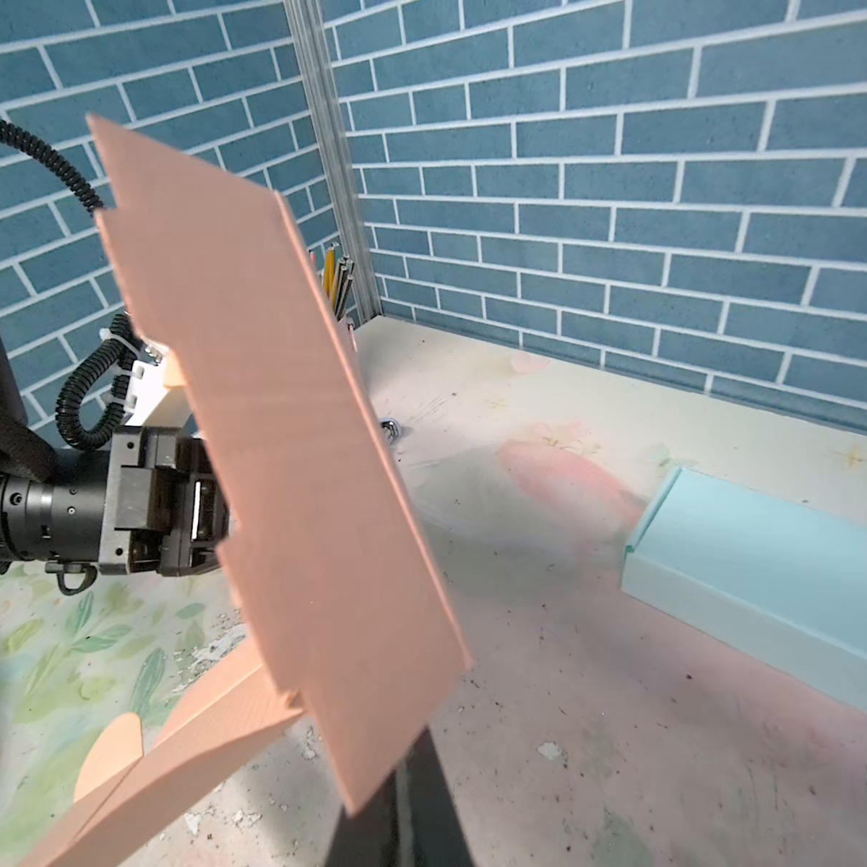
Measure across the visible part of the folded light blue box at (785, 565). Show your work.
True size ~ 11.3 cm
Edges: (747, 654), (810, 509)
Apparent size = sqrt((810 - 747)**2 + (654 - 509)**2) = 158 px
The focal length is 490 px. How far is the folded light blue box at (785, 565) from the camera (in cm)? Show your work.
Distance from the camera = focal length * true size / apparent size = 490 * 11.3 / 158 = 35.0 cm
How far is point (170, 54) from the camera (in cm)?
58.8
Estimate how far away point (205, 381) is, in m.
0.071
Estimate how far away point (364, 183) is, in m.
0.782
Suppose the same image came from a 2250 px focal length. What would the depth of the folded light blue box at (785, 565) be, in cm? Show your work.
Distance from the camera = focal length * true size / apparent size = 2250 * 11.3 / 158 = 160.9 cm
